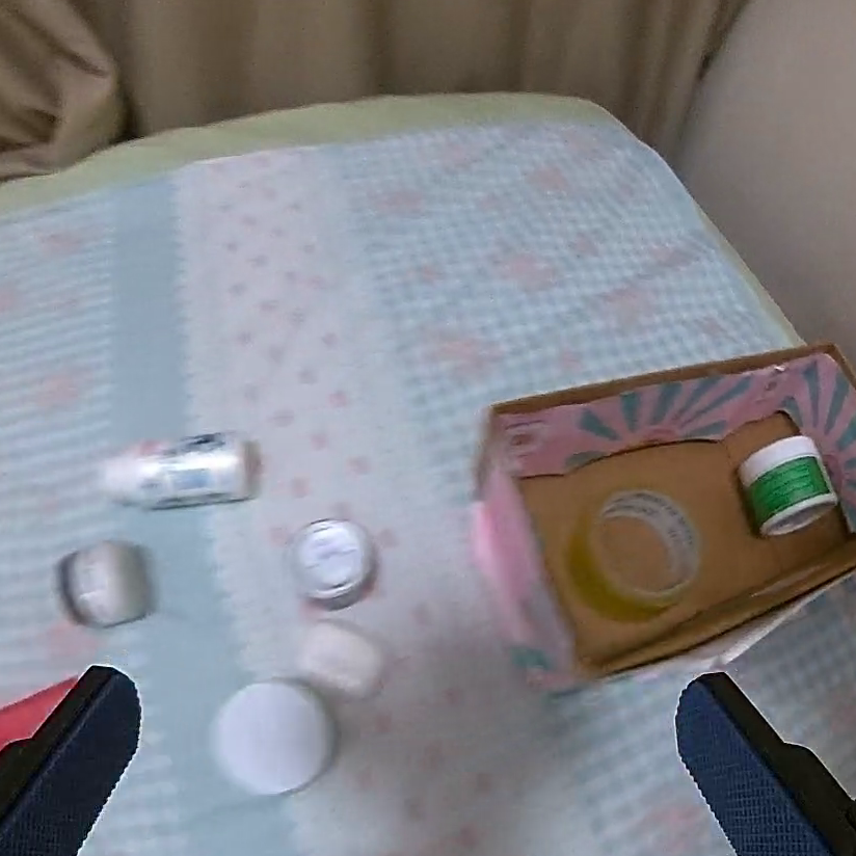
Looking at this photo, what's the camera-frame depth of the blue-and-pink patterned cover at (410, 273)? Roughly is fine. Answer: 60 cm
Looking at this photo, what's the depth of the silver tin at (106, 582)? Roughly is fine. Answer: 41 cm
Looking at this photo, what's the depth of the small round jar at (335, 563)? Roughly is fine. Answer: 45 cm
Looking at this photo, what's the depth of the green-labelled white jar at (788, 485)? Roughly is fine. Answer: 42 cm
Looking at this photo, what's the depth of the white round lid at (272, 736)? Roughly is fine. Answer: 39 cm
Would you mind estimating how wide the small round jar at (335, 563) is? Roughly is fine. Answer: 6 cm
